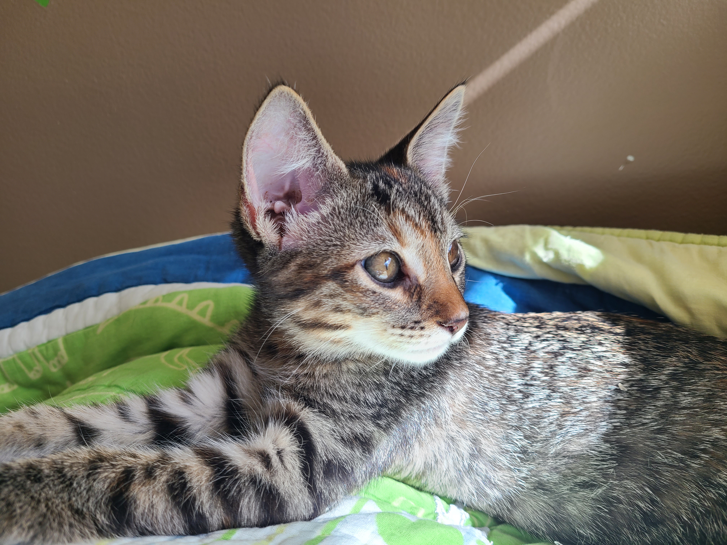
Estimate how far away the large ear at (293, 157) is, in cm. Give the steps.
Opposite edges: (283, 84), (283, 248)
Actual size ≈ 7.4 cm
Size in pixels = 248 − 84 = 164 px
Focal length ≈ 550 px
Distance = focal length × actual size ÷ size in pixels = 550 × 7.4 ÷ 164 = 24.8 cm
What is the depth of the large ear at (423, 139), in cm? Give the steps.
Opposite edges: (465, 81), (418, 172)
Actual size ≈ 5.2 cm
Size in pixels = √((465 − 418)² + (172 − 81)²) = 102 px
Distance = focal length × actual size ÷ size in pixels = 550 × 5.2 ÷ 102 = 28.0 cm
